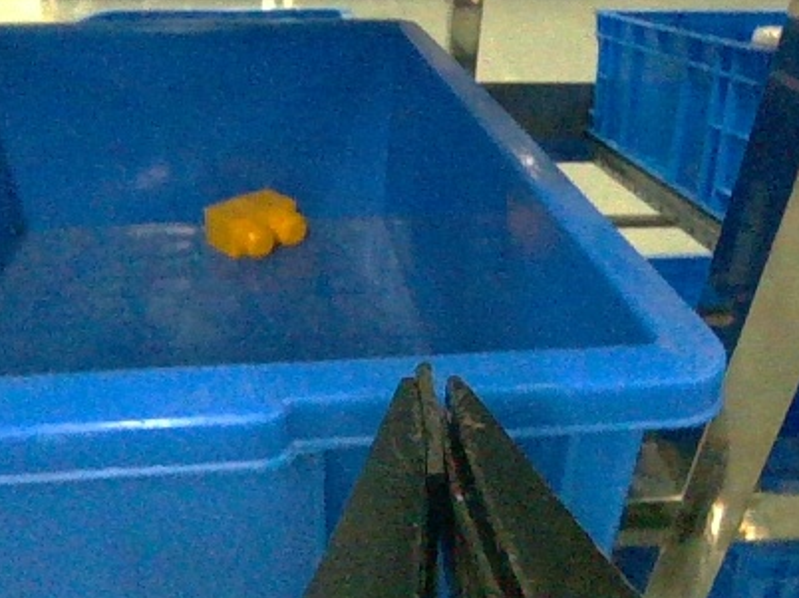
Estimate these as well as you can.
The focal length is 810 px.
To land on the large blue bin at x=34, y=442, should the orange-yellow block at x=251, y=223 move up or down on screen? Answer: down
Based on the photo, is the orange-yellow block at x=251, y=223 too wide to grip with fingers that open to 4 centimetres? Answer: Yep
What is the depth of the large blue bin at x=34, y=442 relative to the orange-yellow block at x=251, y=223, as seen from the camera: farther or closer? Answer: closer
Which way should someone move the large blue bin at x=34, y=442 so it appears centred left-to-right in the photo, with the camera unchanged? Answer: right
